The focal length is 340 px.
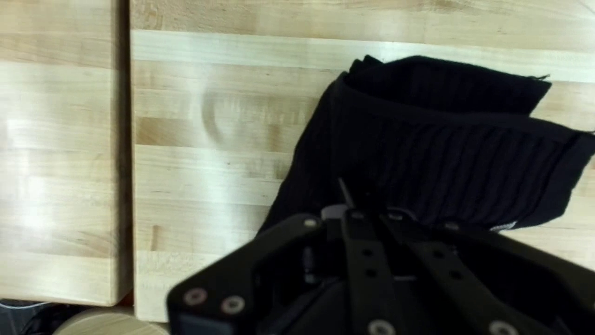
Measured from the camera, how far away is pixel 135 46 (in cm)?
31.0

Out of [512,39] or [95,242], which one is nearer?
[512,39]

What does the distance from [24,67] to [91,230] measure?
16.3 centimetres

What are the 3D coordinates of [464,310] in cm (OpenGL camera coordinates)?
(3.6, -3.1, -7.4)

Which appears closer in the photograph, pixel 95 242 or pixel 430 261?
pixel 430 261

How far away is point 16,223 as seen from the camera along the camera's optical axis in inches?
13.24

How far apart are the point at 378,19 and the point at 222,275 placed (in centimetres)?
28.0

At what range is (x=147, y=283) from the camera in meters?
0.343

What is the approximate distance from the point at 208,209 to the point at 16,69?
217mm

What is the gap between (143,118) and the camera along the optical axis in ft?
1.046

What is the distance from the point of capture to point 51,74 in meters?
0.314

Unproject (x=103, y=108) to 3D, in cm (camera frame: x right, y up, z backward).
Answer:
(-18.2, 5.7, -31.8)

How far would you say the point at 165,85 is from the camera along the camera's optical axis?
31.4cm

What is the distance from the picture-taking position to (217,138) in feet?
1.051

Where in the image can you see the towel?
(446, 162)

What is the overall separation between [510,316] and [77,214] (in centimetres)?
37.0

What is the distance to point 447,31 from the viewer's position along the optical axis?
0.997 feet

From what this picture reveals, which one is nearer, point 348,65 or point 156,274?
point 348,65
